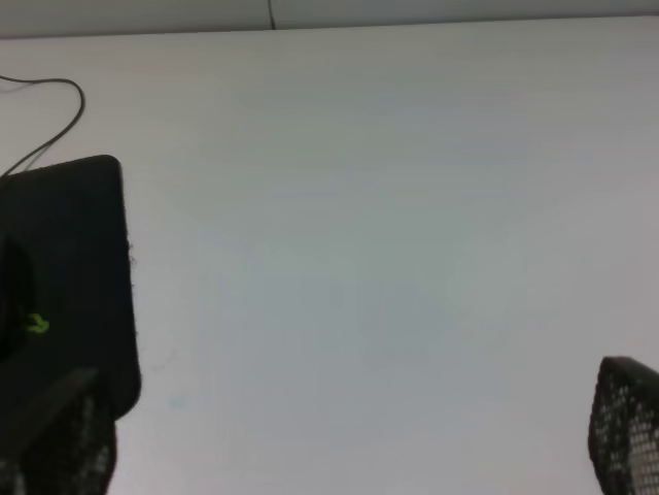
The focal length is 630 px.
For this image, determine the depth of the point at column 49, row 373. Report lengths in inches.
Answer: 16.3
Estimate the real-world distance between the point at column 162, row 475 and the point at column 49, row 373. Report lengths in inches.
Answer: 4.3
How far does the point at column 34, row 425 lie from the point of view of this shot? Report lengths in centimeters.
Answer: 9.0
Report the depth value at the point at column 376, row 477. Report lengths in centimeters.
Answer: 36.6
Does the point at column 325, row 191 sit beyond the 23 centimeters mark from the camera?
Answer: yes
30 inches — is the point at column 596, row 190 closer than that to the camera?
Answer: yes
